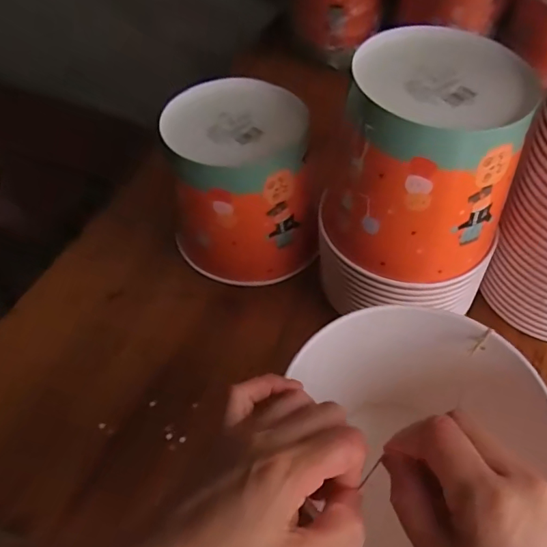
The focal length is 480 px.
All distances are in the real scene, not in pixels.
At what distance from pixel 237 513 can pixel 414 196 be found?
0.238 metres

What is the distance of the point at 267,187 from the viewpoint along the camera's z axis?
43.4 cm

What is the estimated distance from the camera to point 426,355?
0.313m

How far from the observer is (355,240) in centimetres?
39.3

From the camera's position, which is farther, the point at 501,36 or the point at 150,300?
the point at 501,36

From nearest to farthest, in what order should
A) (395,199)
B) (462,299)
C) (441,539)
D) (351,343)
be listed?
(441,539) < (351,343) < (395,199) < (462,299)

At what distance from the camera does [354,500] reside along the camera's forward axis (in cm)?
22.5

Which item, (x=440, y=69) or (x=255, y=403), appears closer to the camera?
(x=255, y=403)

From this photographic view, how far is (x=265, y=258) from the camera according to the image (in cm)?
48.5

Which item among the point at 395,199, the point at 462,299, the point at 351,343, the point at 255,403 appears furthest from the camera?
the point at 462,299

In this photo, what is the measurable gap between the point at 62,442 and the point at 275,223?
10.34 inches

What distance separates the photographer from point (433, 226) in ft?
1.148

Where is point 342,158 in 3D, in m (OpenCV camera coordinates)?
(0.053, -0.085, 0.372)

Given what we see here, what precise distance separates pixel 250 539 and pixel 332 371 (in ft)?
0.436

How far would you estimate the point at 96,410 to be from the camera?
428mm

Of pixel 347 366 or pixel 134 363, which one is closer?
pixel 347 366

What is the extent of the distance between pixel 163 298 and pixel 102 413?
0.419 ft

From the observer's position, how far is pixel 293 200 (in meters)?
0.457

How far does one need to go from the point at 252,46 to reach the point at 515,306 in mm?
609

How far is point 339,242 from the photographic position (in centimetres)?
41.6

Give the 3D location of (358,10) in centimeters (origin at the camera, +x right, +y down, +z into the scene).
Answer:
(11.9, -35.1, 69.2)

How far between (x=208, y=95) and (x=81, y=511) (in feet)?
1.218

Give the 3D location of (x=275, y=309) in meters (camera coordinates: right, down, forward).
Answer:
(0.003, 0.037, 0.474)
